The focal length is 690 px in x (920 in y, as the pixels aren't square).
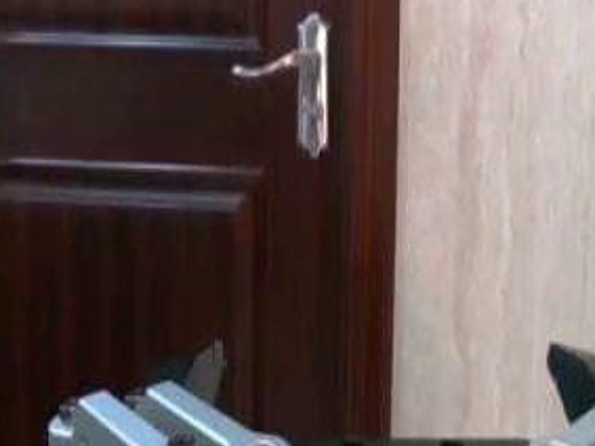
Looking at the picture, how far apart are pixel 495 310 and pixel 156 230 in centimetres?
46.0

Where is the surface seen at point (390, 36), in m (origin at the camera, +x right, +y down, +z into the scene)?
(0.108, -0.161, 0.769)

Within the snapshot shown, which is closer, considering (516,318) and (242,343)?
(516,318)

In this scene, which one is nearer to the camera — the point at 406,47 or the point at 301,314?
the point at 406,47

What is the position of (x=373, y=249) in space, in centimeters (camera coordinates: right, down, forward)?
(9.1, 2.1, 80.7)

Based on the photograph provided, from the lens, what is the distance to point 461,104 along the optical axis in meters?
0.79

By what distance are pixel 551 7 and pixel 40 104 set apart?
679 mm

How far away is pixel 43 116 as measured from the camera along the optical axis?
0.96 m

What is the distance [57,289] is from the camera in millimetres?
998

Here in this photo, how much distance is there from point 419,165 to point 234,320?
0.32m

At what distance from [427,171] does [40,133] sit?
53.5 centimetres

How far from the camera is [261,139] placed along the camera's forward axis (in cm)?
92.2

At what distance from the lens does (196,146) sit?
937mm

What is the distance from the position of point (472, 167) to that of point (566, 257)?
0.452 ft

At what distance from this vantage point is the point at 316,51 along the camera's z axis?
88.6 centimetres

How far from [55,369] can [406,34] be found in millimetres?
612

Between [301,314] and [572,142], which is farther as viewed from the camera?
[301,314]

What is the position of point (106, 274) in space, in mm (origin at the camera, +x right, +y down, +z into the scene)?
(-262, 50, 984)

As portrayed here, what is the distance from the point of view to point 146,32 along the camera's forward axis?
0.93 metres

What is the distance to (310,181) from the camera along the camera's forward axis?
918 mm

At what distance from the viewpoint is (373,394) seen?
830 mm
